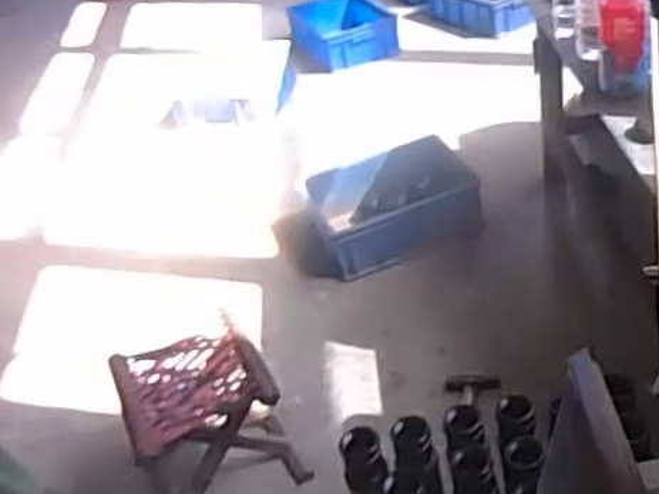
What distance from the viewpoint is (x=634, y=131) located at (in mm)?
1286

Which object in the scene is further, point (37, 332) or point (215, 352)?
point (37, 332)

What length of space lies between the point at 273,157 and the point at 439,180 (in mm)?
739

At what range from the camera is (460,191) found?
2135 mm

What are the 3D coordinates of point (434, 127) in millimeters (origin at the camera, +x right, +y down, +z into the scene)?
(355, -401, 2862)

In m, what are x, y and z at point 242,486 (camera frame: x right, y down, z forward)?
(-0.152, 0.454, 1.752)

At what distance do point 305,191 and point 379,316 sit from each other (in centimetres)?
44.3

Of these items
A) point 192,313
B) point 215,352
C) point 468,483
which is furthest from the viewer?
point 192,313

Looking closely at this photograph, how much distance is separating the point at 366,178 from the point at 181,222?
566 millimetres

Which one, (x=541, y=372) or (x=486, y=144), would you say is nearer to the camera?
(x=541, y=372)

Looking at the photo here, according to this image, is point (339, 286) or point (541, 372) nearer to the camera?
point (541, 372)

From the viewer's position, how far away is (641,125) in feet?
4.228

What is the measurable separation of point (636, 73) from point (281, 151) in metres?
1.598

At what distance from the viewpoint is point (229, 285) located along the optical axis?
7.517 feet

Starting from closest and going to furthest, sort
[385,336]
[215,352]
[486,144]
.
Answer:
1. [215,352]
2. [385,336]
3. [486,144]

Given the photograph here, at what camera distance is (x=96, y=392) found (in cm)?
209.1

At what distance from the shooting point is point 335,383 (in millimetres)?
1932

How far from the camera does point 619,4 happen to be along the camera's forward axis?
1319mm

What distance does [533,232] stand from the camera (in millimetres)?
2094

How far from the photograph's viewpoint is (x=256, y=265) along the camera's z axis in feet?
7.624

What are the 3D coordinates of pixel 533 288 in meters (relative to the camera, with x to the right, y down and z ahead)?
(0.474, 0.097, 1.965)

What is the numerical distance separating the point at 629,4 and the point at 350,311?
40.79 inches

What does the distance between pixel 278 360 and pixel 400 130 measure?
1.143 metres
